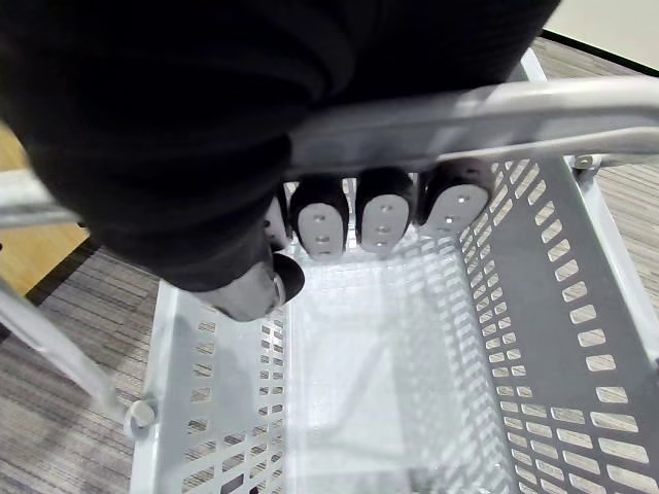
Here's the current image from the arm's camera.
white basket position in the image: (578, 341)
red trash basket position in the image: not visible
